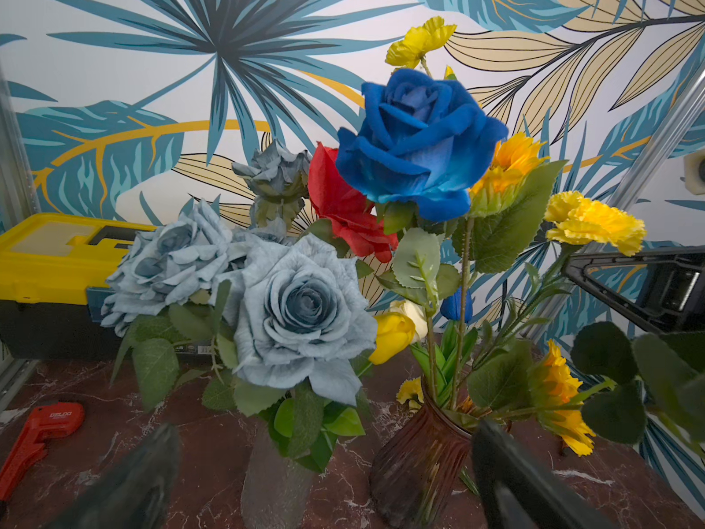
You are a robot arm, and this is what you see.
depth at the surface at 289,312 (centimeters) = 15.8
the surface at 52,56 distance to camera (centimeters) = 37.8
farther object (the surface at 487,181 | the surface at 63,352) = surface at 63,352
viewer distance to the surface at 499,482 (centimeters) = 8.5
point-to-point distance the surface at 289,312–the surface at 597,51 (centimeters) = 76.5
